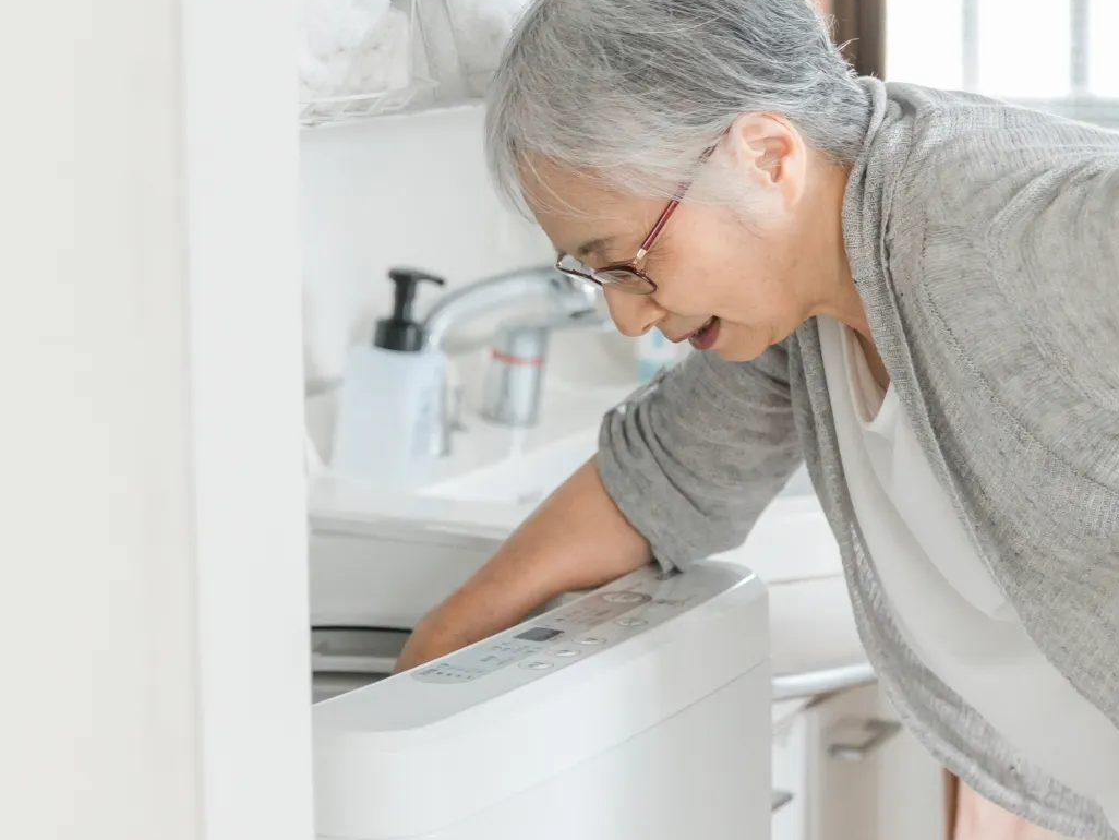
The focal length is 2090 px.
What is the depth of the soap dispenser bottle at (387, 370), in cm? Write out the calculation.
Opposite edges: (392, 268), (392, 479)
Physical span: about 19.9 cm
Span in pixels = 479 - 268 = 211 px
Distance = focal length * physical span / span in pixels = 2090 * 19.9 / 211 = 197.1 cm
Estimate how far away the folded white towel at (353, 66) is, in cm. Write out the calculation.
Opposite edges: (301, 55), (412, 55)
Physical span: about 7.6 cm
Span in pixels = 412 - 301 = 111 px
Distance = focal length * physical span / span in pixels = 2090 * 7.6 / 111 = 143.1 cm
